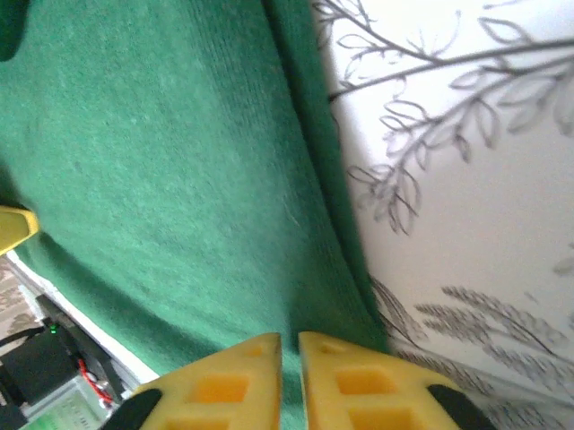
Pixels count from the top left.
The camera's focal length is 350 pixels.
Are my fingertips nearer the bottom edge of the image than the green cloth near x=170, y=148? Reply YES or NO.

YES.

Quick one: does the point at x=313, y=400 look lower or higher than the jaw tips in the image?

Lower.

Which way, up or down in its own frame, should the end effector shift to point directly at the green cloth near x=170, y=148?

Up.

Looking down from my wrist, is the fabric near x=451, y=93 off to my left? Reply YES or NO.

NO.

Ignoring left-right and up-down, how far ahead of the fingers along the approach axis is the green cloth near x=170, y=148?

23 millimeters.

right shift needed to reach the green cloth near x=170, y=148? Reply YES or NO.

NO.

